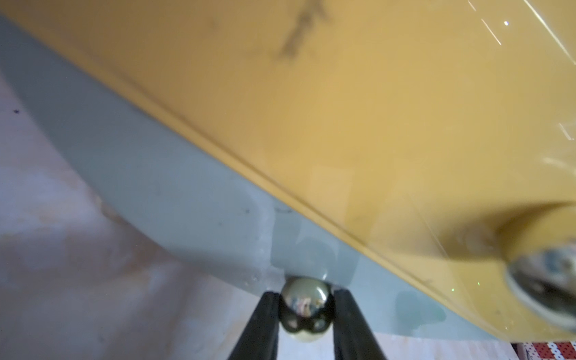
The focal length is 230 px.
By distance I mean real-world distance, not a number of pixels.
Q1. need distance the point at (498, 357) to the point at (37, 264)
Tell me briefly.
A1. Straight line: 53.1 cm.

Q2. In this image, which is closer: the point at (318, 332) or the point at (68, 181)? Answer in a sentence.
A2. The point at (318, 332) is nearer.

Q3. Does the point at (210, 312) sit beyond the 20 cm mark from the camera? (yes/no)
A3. no

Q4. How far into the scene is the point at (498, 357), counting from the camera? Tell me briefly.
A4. 33.4 cm from the camera.

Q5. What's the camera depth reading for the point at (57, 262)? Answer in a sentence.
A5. Its depth is about 10.0 cm.

